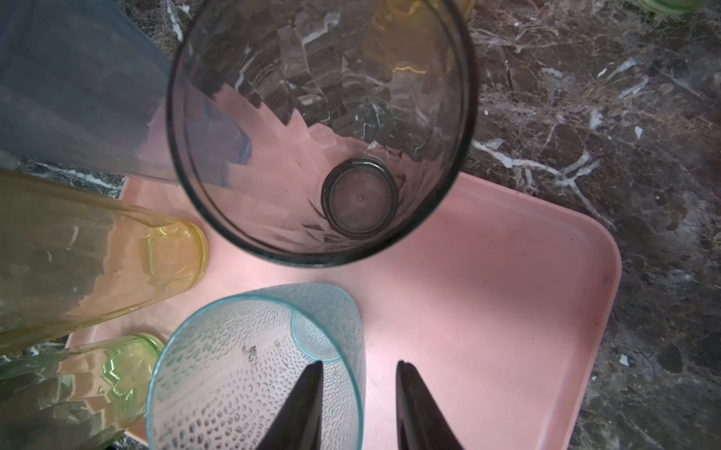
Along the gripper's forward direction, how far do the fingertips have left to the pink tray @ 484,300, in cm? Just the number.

8.6

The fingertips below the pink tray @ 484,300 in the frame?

yes

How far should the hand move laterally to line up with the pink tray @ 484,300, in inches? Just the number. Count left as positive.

-3.8

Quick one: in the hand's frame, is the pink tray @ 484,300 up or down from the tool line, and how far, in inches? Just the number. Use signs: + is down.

1.6

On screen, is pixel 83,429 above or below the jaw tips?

below

